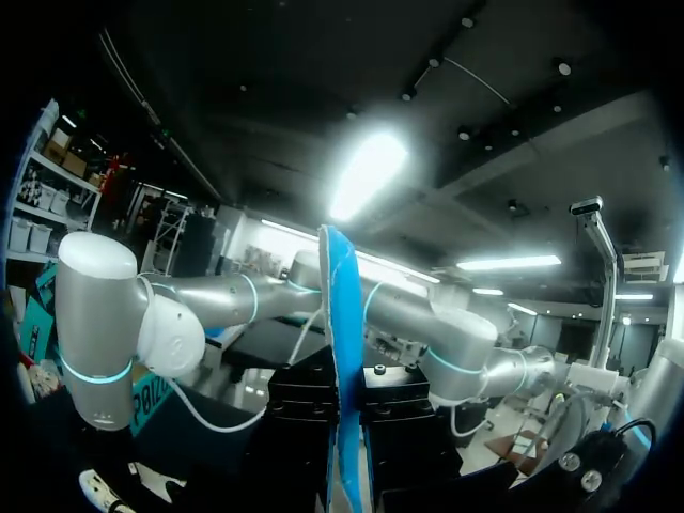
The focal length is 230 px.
1. Which has the larger distance to the camera, pixel (410,133) or pixel (307,200)?
Options: pixel (307,200) | pixel (410,133)
pixel (307,200)
2. Estimate how far from the lens pixel (190,109) is.
Options: 2.23 m | 1.03 m
2.23 m
3. From the camera, how far is pixel (471,361)?
Options: 0.48 m | 0.34 m
0.34 m
4. Range to pixel (215,366)?
Options: 1.17 m | 0.58 m
1.17 m
5. Of pixel (266,360) and pixel (371,90), which one is farther from the camera?
Options: pixel (371,90) | pixel (266,360)
pixel (371,90)
